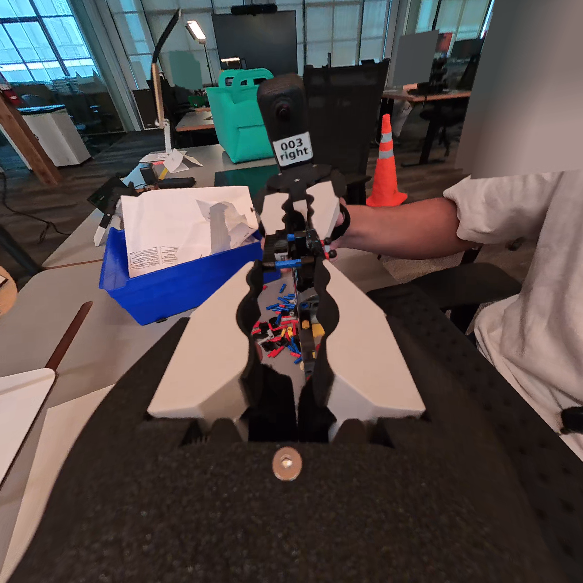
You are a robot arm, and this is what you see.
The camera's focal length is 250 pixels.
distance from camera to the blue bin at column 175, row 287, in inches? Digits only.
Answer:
15.8
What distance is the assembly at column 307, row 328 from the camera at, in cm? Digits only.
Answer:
17.3
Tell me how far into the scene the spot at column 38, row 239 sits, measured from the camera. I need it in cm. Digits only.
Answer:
222.4
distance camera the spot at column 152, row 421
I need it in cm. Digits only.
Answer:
6.1
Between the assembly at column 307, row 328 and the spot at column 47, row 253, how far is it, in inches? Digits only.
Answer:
108.5
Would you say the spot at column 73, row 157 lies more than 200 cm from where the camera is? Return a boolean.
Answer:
true
